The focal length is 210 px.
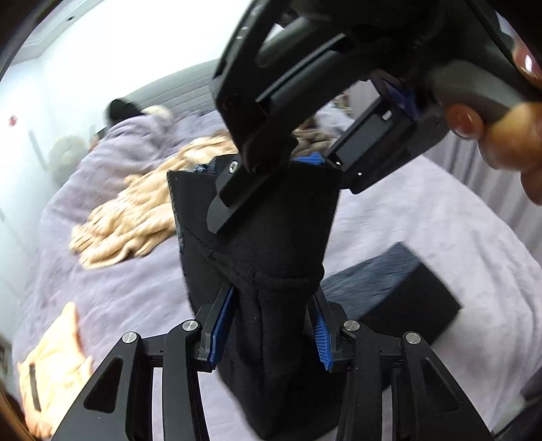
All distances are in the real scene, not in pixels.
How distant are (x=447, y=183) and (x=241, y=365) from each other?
2.122 feet

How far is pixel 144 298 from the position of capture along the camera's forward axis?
34.3 cm

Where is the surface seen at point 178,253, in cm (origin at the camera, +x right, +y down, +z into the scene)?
(-19.6, 4.9, 41.2)

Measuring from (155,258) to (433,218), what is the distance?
0.620 meters

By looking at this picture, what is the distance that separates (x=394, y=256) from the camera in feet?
1.006

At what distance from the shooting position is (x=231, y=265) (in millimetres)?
102

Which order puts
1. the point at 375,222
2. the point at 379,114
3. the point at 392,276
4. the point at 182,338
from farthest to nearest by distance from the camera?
the point at 375,222 → the point at 392,276 → the point at 379,114 → the point at 182,338

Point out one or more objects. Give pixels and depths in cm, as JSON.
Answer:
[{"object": "lavender bed cover", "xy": [423, 219], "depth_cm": 35.6}, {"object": "black pants", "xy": [271, 244], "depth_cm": 8.3}]

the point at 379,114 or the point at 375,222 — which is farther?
the point at 375,222

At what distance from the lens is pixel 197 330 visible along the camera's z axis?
0.074m

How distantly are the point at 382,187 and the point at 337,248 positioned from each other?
0.789ft

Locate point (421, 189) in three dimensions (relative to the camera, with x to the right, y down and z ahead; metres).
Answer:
(0.383, -0.104, 0.427)

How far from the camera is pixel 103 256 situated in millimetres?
434

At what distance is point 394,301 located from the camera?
0.246 m

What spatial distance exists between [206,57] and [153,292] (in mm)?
1767

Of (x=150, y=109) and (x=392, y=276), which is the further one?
(x=150, y=109)

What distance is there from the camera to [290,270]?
8.3 centimetres

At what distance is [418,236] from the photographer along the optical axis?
1.080 ft
